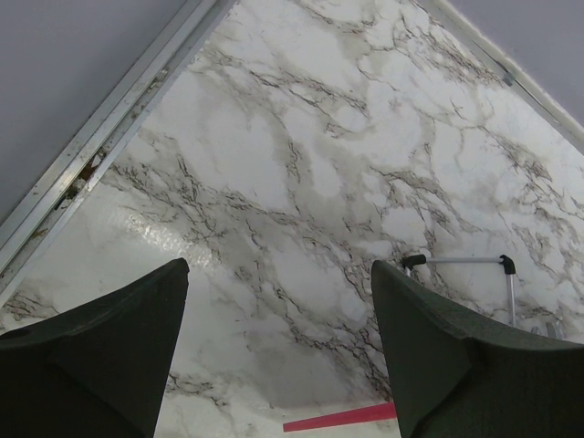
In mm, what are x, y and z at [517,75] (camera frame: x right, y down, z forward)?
(302, -201, 479)

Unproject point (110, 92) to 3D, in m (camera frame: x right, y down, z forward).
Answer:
(-0.165, -0.117, 0.317)

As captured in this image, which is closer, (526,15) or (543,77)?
(526,15)

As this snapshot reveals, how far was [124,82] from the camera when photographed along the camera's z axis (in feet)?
1.054

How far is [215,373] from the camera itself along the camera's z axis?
0.971 feet

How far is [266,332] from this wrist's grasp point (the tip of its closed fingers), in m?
0.183

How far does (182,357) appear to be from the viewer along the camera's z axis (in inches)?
11.36

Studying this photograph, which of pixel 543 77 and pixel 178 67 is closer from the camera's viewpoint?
pixel 178 67

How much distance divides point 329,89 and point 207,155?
0.146m

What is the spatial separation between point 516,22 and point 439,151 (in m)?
0.198

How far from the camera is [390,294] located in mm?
120

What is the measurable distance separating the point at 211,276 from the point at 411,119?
0.904 feet

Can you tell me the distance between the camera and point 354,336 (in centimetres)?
34.3

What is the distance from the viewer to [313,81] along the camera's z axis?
36.0cm

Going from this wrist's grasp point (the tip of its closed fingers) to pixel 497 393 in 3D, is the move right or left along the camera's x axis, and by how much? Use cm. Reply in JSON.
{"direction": "right", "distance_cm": 4.0}

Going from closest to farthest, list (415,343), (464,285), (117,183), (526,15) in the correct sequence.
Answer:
1. (415,343)
2. (117,183)
3. (464,285)
4. (526,15)

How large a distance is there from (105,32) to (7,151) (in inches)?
4.67

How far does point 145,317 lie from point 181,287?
3.3 centimetres

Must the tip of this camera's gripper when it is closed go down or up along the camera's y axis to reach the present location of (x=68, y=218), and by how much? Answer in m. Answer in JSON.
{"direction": "up", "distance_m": 0.023}

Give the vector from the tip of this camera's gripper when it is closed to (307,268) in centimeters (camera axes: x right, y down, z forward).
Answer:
(1.9, 2.3, 18.6)

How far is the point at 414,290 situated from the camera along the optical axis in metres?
0.107

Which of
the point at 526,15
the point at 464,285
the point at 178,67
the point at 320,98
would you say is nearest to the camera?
the point at 178,67

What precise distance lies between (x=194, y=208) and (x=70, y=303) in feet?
0.384

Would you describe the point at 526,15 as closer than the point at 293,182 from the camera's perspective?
No

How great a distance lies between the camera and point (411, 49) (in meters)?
0.409

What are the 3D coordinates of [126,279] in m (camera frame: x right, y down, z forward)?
(-0.133, 0.044, 0.281)

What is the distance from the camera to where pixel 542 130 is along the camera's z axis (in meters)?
0.474
